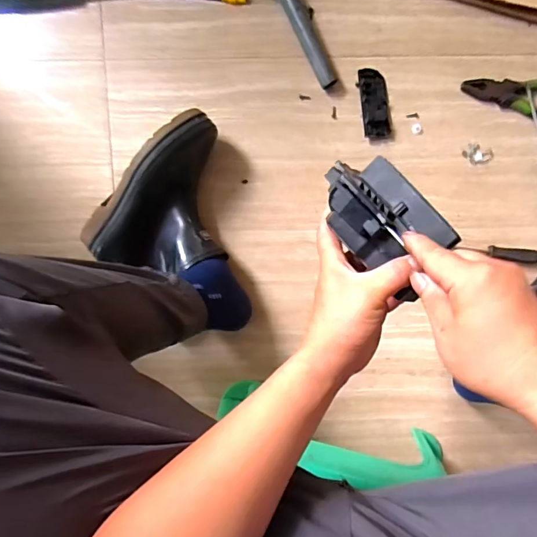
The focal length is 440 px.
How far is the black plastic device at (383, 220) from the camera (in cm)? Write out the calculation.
Edge pixels: (326, 174), (461, 239)
Real size: about 12.3 cm
Apparent size = sqrt((461 - 326)^2 + (239 - 174)^2) = 150 px
Depth = focal length * real size / apparent size = 440 * 12.3 / 150 = 36.1 cm
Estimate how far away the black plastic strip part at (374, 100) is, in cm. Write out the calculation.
Edge pixels: (369, 68), (380, 141)
Real size: about 10.9 cm
Apparent size = sqrt((380 - 369)^2 + (141 - 68)^2) = 74 px
Depth = focal length * real size / apparent size = 440 * 10.9 / 74 = 64.8 cm
